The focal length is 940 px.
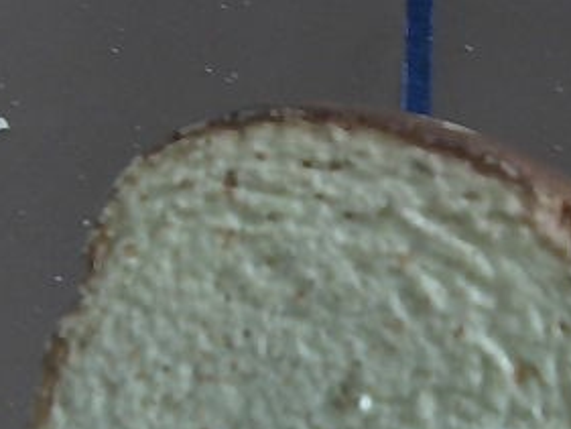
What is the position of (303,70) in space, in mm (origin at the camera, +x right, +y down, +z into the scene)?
(7, -51, 333)

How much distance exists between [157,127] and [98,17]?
54mm

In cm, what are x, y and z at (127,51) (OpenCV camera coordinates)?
(-6.1, -6.3, 37.4)

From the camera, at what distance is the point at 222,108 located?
351 millimetres

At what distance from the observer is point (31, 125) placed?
1.309ft

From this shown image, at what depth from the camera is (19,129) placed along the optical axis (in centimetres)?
40.3

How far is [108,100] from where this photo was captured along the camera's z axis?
0.378 m

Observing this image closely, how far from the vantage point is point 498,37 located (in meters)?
0.296

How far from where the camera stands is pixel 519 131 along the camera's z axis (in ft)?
0.961

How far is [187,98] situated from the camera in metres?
0.359

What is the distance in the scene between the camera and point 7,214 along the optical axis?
1.331ft

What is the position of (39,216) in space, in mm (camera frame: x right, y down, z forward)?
(-99, 1, 396)

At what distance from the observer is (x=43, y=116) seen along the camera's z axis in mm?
396
